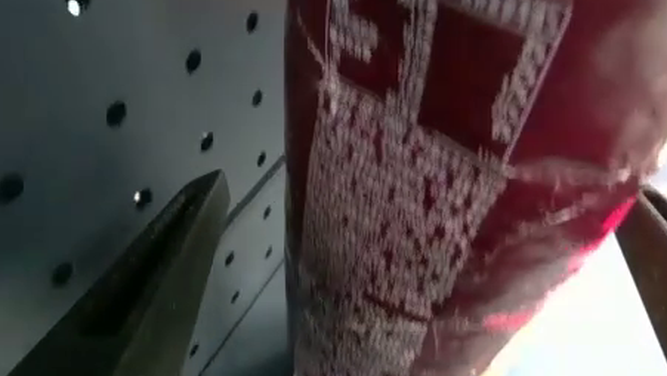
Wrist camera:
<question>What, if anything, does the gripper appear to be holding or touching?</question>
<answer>A red package with pale printing</answer>
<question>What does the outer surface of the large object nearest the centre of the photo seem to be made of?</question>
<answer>Glossy plastic wrapping</answer>
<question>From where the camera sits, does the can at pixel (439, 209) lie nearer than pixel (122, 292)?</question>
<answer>Yep</answer>
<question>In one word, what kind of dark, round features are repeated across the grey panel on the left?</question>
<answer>Holes</answer>
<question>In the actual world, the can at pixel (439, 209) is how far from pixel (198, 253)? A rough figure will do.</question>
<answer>Roughly 0.06 m.</answer>
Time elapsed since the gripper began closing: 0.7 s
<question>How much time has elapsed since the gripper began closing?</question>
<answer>0.7 s</answer>
